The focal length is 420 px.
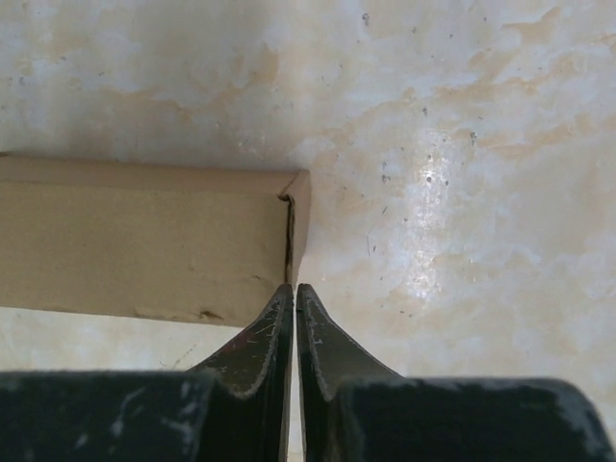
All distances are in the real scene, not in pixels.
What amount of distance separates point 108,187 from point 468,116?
181 mm

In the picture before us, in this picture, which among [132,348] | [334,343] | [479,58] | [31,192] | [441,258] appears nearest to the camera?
[334,343]

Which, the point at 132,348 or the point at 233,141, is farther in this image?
the point at 132,348

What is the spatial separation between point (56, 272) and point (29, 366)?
0.167 meters

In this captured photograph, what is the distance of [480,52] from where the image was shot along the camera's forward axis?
21.6 cm

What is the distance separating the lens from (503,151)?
22.7 centimetres

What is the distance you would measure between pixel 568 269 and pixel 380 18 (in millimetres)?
176

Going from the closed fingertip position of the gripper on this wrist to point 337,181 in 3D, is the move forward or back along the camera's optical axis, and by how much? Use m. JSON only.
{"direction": "forward", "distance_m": 0.087}

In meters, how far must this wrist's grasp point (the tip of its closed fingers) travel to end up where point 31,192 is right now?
0.104

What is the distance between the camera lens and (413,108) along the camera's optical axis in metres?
0.224

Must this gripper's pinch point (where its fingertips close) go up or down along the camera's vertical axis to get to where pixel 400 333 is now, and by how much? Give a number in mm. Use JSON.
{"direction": "down", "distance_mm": 41}

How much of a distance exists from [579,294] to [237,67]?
23.5 centimetres

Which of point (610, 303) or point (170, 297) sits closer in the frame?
point (170, 297)

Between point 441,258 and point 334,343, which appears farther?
point 441,258

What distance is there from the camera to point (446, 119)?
225mm

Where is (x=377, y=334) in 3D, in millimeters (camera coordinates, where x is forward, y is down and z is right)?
(255, 64, 43)

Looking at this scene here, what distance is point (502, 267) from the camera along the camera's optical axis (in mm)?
242

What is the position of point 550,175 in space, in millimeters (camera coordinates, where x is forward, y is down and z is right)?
(229, -31, 133)

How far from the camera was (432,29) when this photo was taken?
0.215m

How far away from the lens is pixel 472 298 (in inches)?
9.73

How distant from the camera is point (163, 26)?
221mm

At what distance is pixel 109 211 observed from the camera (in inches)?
5.92

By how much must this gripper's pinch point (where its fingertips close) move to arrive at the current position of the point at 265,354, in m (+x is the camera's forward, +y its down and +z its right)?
(-0.065, 0.004, -0.004)

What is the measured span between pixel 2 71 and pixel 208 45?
0.119 m

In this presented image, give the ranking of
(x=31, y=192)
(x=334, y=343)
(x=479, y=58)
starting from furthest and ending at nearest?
(x=479, y=58)
(x=31, y=192)
(x=334, y=343)

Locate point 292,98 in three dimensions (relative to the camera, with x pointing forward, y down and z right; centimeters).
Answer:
(22.7, -7.2, -0.9)

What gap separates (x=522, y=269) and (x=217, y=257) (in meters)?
0.182
